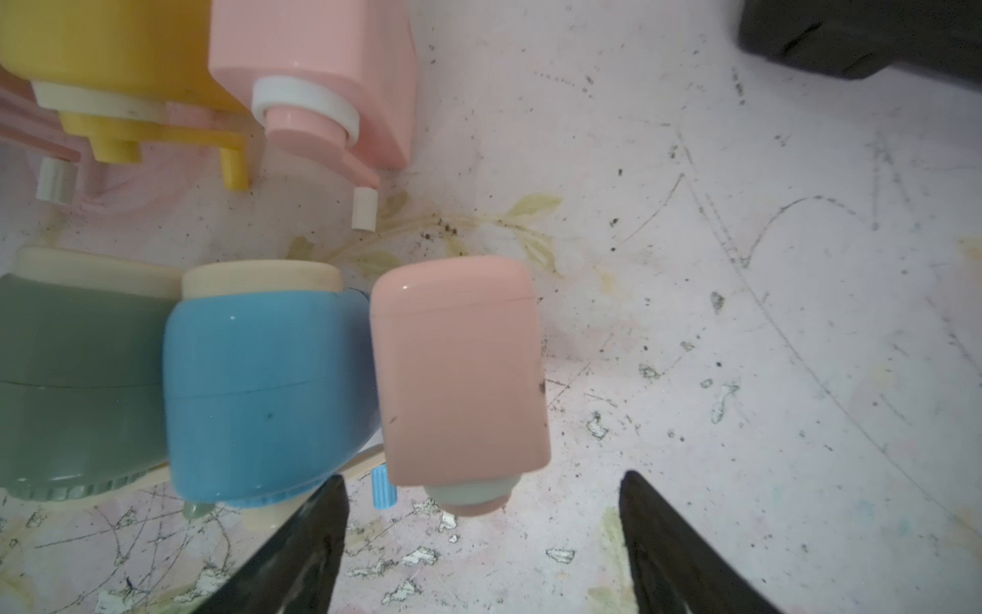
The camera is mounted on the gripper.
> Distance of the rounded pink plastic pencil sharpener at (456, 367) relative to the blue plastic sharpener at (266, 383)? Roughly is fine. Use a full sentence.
The rounded pink plastic pencil sharpener at (456, 367) lies at a distance from the blue plastic sharpener at (266, 383) of about 5 centimeters.
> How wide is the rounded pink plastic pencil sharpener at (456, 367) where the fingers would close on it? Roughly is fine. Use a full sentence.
Width-wise, the rounded pink plastic pencil sharpener at (456, 367) comes in at 5 centimeters.
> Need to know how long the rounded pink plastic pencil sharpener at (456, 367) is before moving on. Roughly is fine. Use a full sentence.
The longest side of the rounded pink plastic pencil sharpener at (456, 367) is approximately 7 centimeters.
